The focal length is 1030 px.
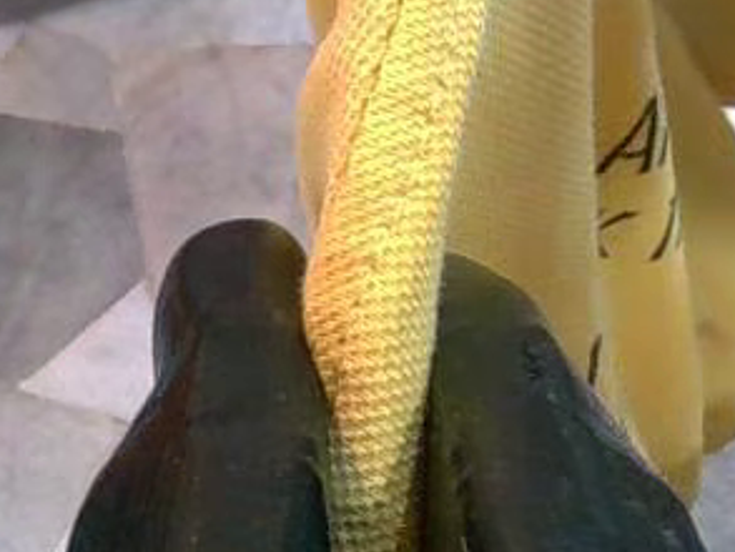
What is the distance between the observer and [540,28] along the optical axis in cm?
9.7

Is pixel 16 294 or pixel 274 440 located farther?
pixel 16 294

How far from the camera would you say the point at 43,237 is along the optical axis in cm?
105.1

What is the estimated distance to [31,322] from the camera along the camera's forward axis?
3.322 feet

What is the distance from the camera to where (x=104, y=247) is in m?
1.027

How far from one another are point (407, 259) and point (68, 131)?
3.612 feet

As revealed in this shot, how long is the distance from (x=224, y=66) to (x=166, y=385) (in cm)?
105.3

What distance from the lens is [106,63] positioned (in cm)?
112.9

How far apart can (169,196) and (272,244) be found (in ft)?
3.208

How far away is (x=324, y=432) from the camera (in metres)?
0.063

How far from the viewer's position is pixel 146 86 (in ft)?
3.605

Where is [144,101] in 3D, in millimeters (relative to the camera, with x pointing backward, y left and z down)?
(-1092, 246, -191)

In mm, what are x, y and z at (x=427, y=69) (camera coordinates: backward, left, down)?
(-71, -4, -14)

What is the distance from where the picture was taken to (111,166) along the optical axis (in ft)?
3.495

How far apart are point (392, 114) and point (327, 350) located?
17mm

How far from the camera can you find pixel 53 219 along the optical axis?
105.8 cm

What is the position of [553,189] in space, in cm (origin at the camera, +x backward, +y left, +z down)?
(-11.5, -2.0, -1.0)
